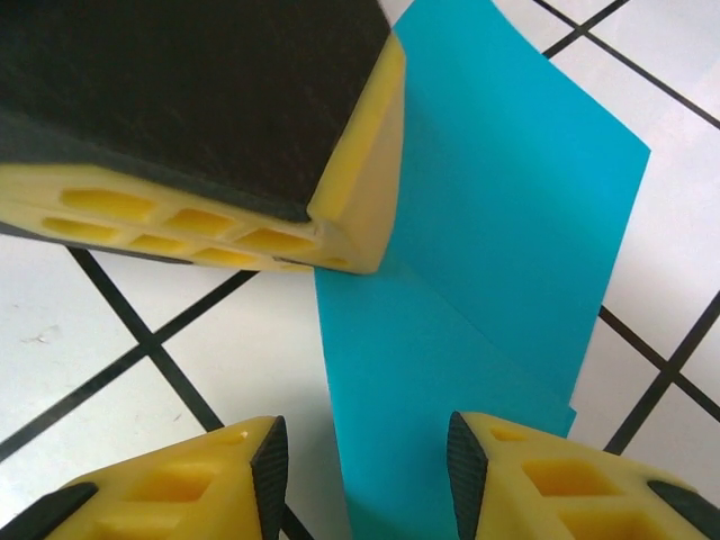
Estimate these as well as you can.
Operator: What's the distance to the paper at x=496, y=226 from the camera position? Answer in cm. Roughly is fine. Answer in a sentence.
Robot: From the viewpoint of this photo, the paper at x=496, y=226 is 13 centimetres away.
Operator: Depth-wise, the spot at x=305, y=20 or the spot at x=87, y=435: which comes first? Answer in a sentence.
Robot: Between the spot at x=305, y=20 and the spot at x=87, y=435, the one closer to the camera is the spot at x=305, y=20.
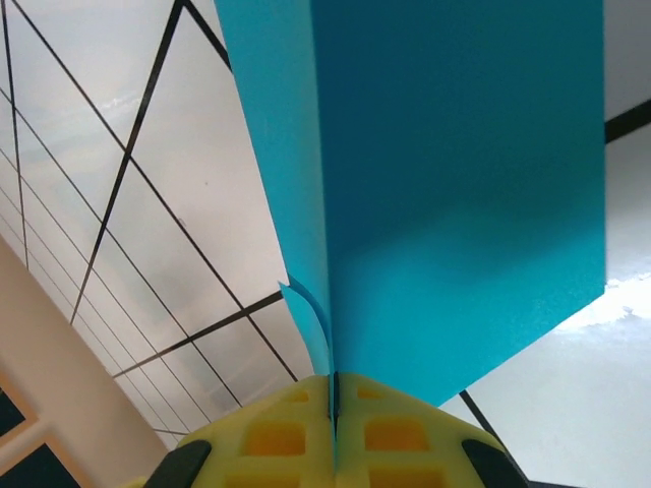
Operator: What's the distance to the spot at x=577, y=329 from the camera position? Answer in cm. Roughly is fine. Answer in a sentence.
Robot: From the viewpoint of this photo, the spot at x=577, y=329 is 10 centimetres away.
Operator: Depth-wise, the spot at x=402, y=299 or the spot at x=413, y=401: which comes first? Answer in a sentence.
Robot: Between the spot at x=402, y=299 and the spot at x=413, y=401, the one closer to the camera is the spot at x=413, y=401.
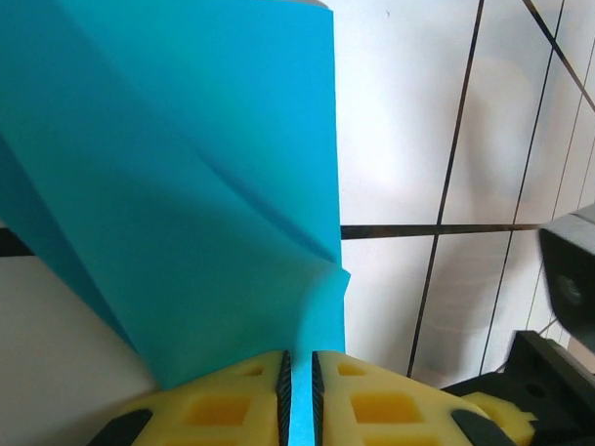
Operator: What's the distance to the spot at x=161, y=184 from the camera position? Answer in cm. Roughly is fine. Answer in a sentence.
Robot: From the viewpoint of this photo, the spot at x=161, y=184 is 6 centimetres away.
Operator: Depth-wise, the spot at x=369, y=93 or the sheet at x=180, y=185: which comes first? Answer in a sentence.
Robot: Between the spot at x=369, y=93 and the sheet at x=180, y=185, the one closer to the camera is the sheet at x=180, y=185.
